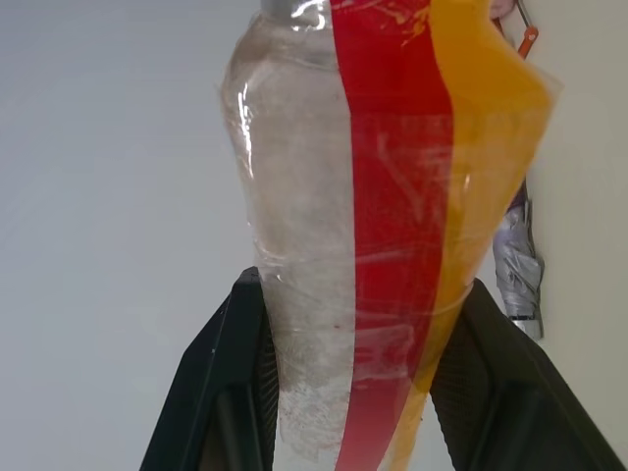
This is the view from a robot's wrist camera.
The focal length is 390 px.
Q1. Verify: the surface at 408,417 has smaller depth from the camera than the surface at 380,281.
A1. No.

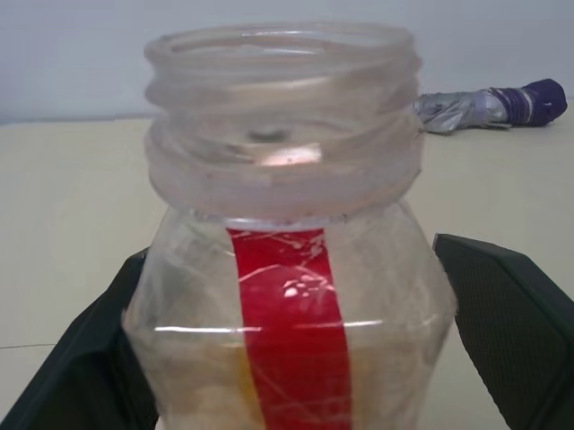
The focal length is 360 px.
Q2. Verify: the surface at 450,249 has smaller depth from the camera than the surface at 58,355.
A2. No.

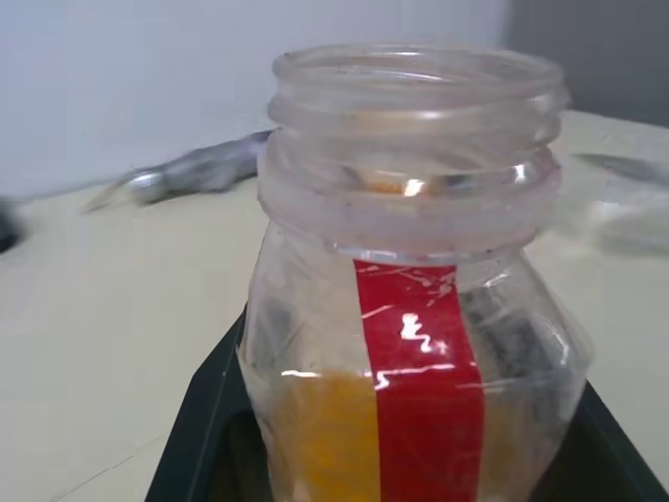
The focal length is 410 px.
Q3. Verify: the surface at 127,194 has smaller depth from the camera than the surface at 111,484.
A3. No.

